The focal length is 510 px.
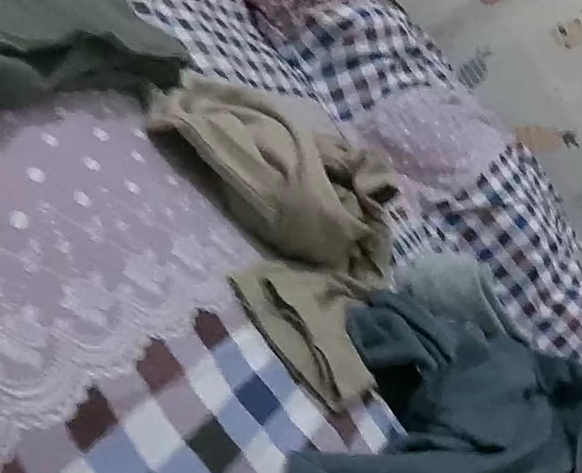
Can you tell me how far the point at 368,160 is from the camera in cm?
49.8

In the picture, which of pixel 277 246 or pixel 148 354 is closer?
pixel 148 354

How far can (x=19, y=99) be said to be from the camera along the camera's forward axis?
0.829 ft

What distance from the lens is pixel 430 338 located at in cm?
37.4

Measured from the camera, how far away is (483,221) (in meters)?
0.914

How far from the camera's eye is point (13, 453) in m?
0.167

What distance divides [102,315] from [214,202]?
0.142 metres

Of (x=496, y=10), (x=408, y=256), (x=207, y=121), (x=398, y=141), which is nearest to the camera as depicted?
(x=207, y=121)

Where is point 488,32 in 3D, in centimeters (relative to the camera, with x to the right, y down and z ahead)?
(51.4, -61.8, 130.2)

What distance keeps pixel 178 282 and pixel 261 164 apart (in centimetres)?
11.3

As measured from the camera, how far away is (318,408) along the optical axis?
0.298 m

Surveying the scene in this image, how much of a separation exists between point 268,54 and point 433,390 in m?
0.650

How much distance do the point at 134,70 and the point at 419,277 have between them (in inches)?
16.82

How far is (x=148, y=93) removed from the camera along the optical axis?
369mm

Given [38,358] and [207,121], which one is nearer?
[38,358]

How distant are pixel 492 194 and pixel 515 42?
0.661 meters

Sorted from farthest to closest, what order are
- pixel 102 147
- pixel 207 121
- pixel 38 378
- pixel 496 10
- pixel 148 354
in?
pixel 496 10, pixel 207 121, pixel 102 147, pixel 148 354, pixel 38 378

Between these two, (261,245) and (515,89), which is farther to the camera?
(515,89)

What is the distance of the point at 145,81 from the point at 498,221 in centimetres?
74.3

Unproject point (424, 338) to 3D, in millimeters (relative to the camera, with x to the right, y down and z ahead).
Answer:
(102, 78, 372)

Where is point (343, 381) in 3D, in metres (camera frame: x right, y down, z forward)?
(0.033, 0.092, 0.311)

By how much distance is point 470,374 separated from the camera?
0.439 m

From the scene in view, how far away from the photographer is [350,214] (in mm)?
473
